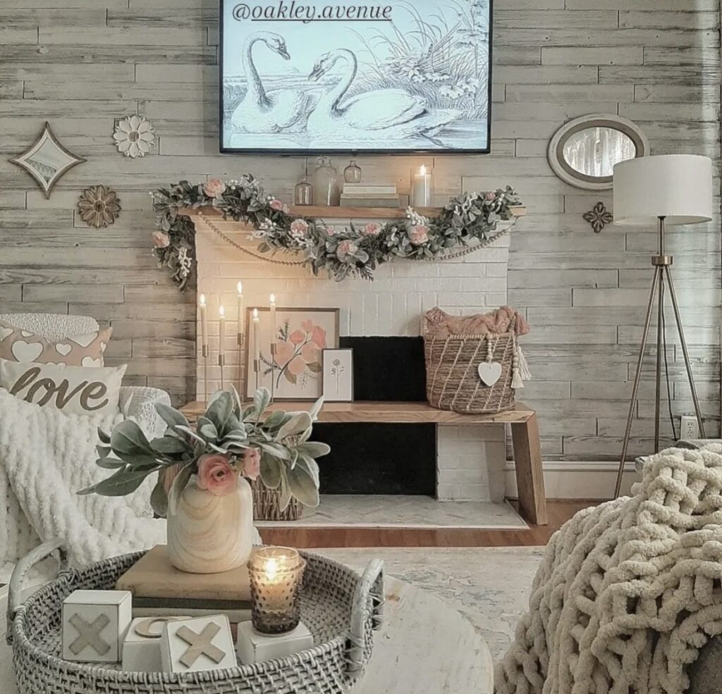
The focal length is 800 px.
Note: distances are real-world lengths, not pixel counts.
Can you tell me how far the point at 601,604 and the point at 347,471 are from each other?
9.15 feet

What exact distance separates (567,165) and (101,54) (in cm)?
235

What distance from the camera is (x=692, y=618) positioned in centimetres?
113

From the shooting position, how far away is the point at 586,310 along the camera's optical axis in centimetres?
397

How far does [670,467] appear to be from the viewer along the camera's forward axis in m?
1.32

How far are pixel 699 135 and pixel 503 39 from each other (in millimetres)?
1069

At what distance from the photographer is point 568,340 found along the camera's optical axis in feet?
13.0

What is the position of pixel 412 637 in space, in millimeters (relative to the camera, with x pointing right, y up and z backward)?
(83, -467, -1288)

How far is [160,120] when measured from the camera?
3934mm

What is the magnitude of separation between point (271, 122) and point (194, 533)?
9.62 ft

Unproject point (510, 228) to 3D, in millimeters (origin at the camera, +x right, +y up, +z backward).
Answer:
(720, 569, -3848)

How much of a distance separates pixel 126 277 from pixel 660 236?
2.52 m

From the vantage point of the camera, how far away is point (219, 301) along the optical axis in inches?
152

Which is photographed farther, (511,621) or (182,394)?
(182,394)

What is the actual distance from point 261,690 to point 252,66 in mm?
3359

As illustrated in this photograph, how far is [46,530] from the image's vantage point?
2.29 meters

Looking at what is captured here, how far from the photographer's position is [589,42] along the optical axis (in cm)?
394

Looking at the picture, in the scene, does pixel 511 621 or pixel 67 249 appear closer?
pixel 511 621

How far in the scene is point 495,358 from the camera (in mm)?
3539

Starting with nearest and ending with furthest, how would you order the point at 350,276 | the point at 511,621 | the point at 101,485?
1. the point at 101,485
2. the point at 511,621
3. the point at 350,276

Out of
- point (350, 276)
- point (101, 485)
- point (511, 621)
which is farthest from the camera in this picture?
point (350, 276)

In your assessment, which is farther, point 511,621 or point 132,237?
point 132,237

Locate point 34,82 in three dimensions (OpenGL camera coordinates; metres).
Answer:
(-1.60, 1.30, -3.93)
